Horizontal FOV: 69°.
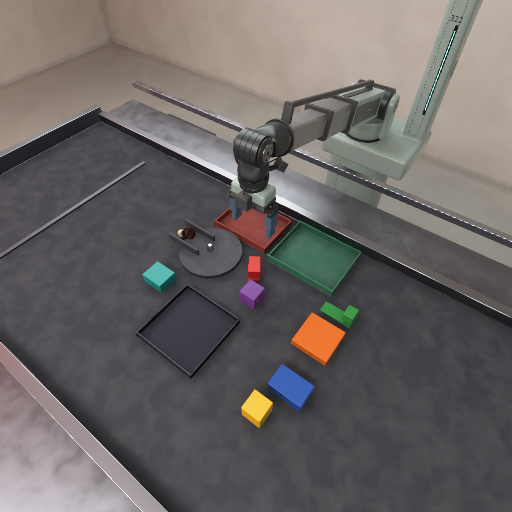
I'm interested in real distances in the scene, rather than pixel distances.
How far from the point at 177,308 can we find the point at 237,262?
219mm

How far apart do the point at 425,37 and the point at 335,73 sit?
2.233 ft

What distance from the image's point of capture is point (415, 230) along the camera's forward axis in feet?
4.019

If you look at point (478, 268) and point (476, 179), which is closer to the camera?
point (478, 268)

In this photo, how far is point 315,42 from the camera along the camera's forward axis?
276.6 cm

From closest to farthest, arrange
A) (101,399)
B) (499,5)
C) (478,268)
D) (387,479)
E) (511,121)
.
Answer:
(387,479) → (101,399) → (478,268) → (499,5) → (511,121)

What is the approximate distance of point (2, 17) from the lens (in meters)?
3.254

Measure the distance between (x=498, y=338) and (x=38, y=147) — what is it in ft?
5.488

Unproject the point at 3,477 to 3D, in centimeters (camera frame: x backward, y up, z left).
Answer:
(-77.0, -46.2, 52.7)

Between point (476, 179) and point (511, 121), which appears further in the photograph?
point (476, 179)

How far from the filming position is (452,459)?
2.542ft

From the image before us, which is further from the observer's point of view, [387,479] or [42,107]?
[42,107]

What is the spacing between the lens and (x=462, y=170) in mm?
2702

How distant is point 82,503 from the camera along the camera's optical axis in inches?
29.22

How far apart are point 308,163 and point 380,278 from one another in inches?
72.84

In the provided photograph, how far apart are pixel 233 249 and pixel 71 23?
3.935m

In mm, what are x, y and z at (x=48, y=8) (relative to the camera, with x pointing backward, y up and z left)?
(-3507, 2350, 1970)

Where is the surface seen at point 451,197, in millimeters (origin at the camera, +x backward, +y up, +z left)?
(-2524, 400, -1336)

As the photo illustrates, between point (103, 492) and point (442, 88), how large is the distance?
1517mm

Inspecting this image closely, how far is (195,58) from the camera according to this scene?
358.5 centimetres

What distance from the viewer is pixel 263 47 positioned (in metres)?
3.058

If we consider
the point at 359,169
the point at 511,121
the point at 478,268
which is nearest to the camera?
the point at 478,268

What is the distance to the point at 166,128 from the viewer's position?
1.609 metres
